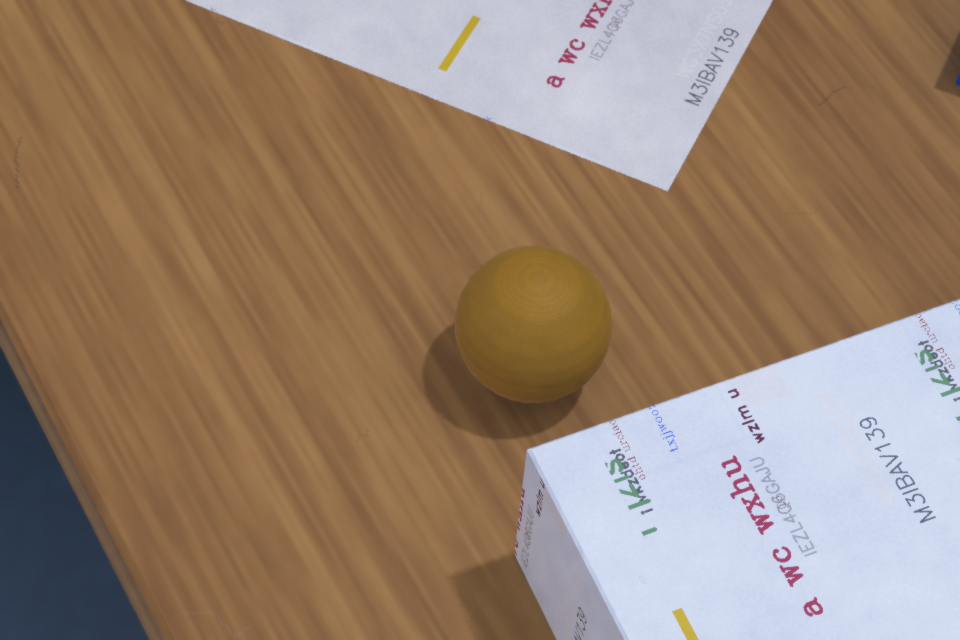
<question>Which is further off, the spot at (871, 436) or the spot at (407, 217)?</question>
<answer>Measured from the camera, the farther of the spot at (871, 436) and the spot at (407, 217) is the spot at (407, 217).</answer>
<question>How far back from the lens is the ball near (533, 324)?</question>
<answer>The ball near (533, 324) lies at roughly 578 mm from the camera.</answer>
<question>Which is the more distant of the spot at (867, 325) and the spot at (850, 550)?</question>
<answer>From the camera's viewpoint, the farther of the spot at (867, 325) and the spot at (850, 550) is the spot at (867, 325).</answer>
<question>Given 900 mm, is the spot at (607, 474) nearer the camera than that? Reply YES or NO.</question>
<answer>YES</answer>
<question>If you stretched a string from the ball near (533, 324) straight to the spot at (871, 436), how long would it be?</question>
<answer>The straight-line distance between the ball near (533, 324) and the spot at (871, 436) is 93 mm.</answer>
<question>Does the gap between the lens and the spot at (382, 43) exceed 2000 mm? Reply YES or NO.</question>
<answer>NO</answer>
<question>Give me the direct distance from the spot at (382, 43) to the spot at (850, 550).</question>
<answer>Straight-line distance, the spot at (382, 43) to the spot at (850, 550): 242 mm.</answer>
